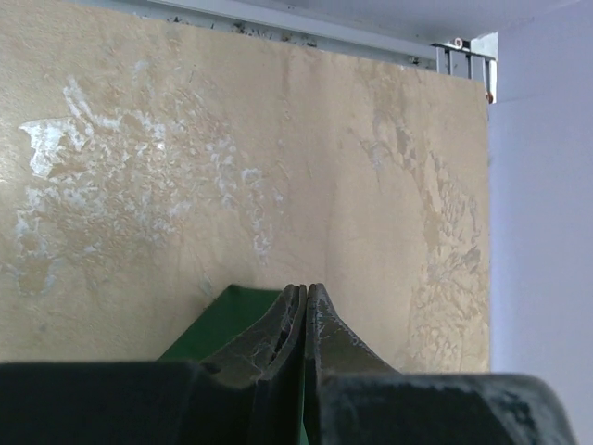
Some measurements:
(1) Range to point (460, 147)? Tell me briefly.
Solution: Depth: 317 mm.
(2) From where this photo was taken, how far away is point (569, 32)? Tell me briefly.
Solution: The depth is 297 mm.
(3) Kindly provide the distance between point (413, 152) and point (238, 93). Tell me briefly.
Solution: It comes to 139 mm.
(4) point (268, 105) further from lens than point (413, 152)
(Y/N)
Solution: N
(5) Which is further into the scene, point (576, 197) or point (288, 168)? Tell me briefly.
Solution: It would be point (576, 197).
